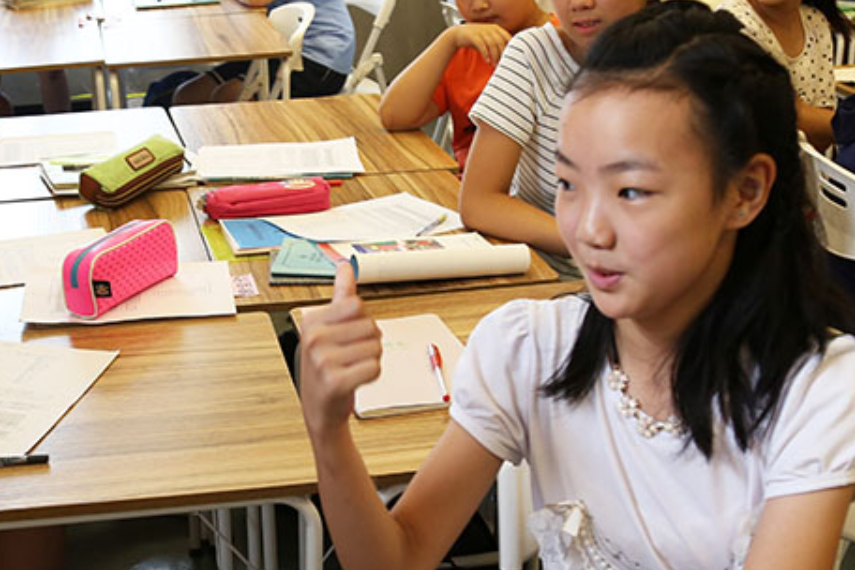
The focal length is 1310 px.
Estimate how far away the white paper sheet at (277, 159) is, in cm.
273.0
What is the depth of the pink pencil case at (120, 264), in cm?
202.0
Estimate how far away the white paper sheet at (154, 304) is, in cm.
206.1
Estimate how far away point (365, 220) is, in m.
2.359
